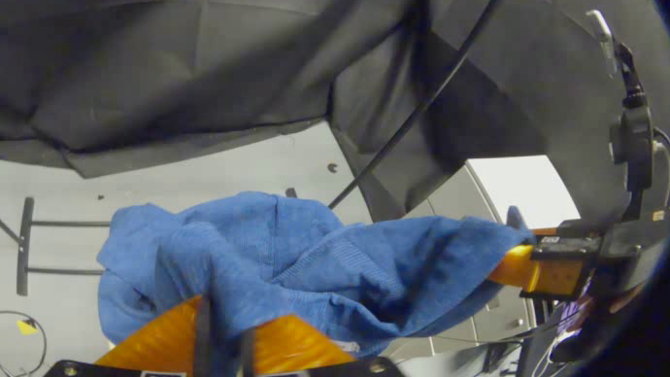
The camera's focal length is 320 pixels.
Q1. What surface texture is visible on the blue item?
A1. Fine ribbing with wrinkles and folds

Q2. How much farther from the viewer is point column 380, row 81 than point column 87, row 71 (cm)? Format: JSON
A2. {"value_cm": 64.7}

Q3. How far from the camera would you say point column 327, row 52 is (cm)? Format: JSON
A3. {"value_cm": 95.3}

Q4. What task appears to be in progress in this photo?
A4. Handling a piece of fabric with grippers

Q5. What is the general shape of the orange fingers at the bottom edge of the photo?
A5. Roughly triangular

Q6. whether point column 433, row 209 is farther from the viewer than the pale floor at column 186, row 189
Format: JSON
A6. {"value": false}

